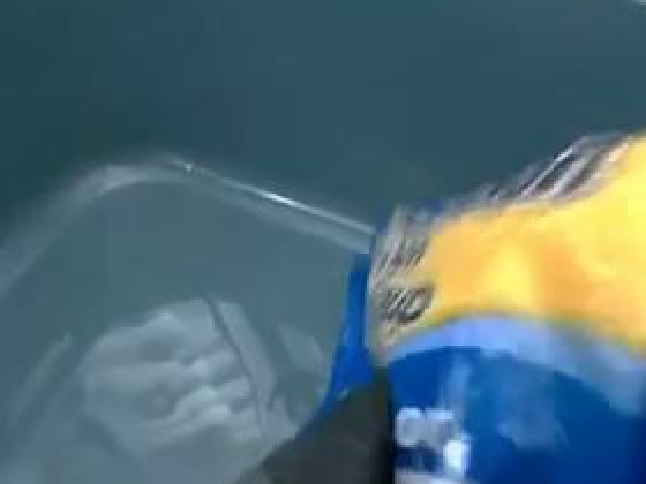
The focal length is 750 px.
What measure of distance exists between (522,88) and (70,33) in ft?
0.484

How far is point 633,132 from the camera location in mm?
213

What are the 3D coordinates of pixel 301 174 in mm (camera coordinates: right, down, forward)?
(-7, -25, 286)

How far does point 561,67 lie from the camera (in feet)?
0.702

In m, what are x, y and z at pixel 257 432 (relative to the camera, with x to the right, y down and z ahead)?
(-0.020, 0.060, 0.239)

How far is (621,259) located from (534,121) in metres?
0.153

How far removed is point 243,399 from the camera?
0.246 m

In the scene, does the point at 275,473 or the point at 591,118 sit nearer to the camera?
the point at 275,473

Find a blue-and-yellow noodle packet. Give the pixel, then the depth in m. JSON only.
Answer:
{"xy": [628, 305], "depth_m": 0.081}

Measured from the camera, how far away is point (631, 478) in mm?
79

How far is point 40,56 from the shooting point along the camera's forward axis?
263mm

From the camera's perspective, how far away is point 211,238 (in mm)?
285

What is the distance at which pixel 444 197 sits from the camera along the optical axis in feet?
0.865

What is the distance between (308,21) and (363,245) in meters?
0.083

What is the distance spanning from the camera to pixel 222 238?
0.285 m

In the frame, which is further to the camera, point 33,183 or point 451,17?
point 33,183

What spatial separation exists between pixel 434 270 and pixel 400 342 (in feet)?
0.035

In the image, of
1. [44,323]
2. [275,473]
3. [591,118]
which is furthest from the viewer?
[44,323]
